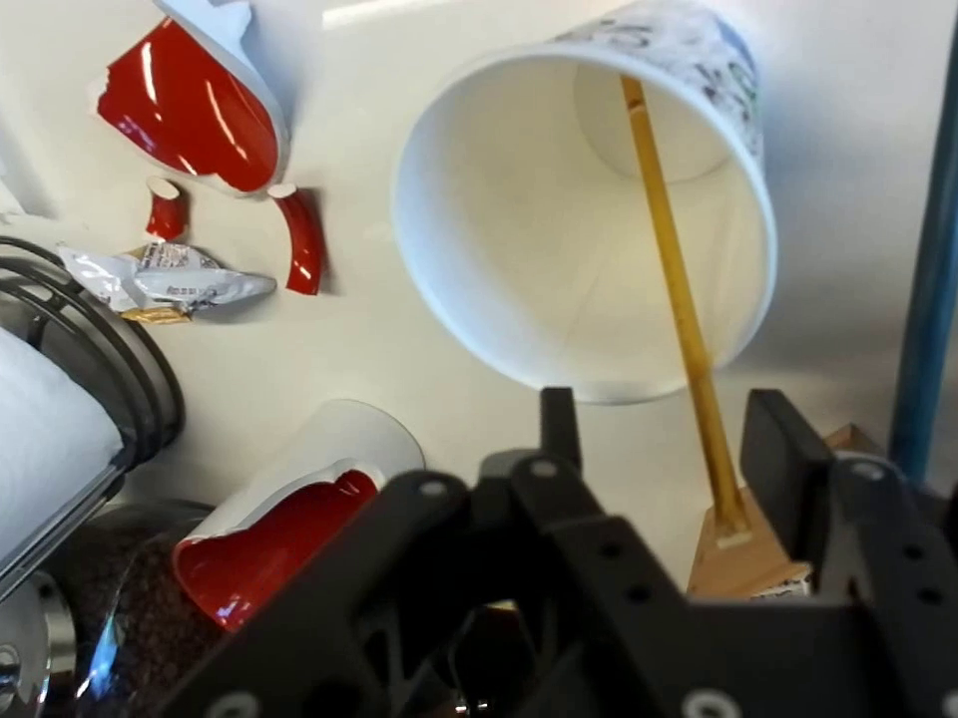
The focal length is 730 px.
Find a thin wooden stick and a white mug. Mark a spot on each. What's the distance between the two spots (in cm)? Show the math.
Thin wooden stick: pixel (729, 505), depth ≈ 15.3 cm
White mug: pixel (525, 235), depth ≈ 20.1 cm
Gap across the image ≈ 7.7 cm
Depth gap = 20.1 - 15.3 = 4.8 cm
Total distance = √(gap across the image² + depth gap²) = √(7.7² + 4.8²) = 9.1 cm
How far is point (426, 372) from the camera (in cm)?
37.3
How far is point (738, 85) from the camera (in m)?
0.176
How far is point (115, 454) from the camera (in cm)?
43.5
